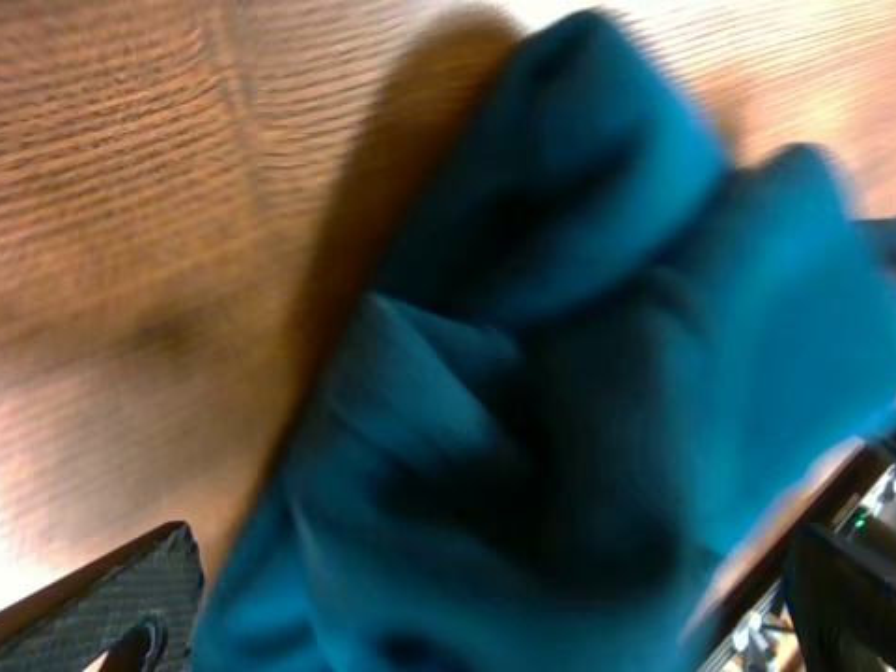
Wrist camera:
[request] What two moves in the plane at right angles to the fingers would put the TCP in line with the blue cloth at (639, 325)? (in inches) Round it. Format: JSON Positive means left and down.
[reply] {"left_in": -1, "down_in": -1}
